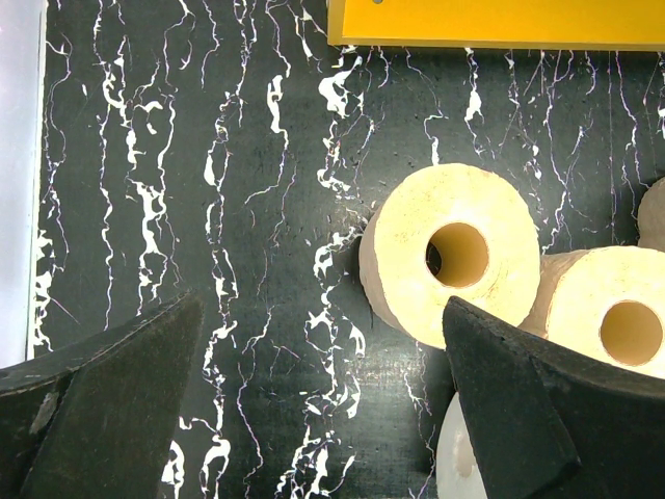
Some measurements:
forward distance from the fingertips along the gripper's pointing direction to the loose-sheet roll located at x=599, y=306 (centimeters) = 5.4
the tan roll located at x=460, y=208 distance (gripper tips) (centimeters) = 13.9
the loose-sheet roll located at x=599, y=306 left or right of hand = right
